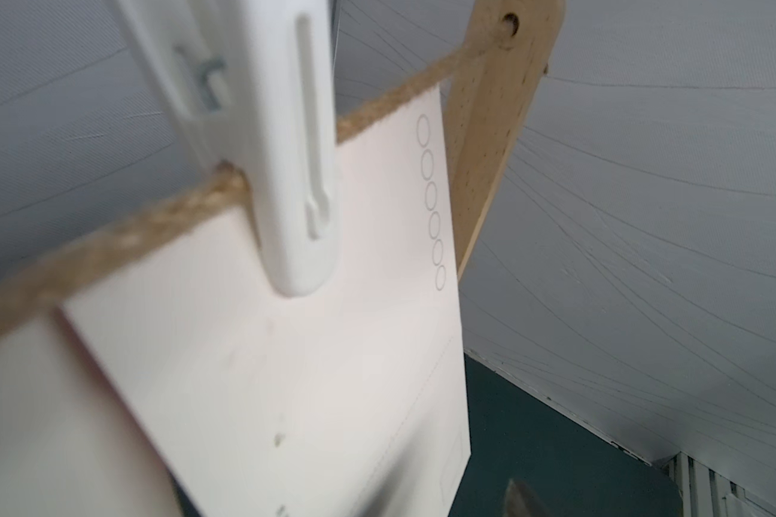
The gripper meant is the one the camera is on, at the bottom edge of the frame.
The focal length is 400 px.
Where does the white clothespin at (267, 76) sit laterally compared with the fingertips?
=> left by 16 millimetres
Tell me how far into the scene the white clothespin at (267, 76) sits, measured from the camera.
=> ~48 millimetres
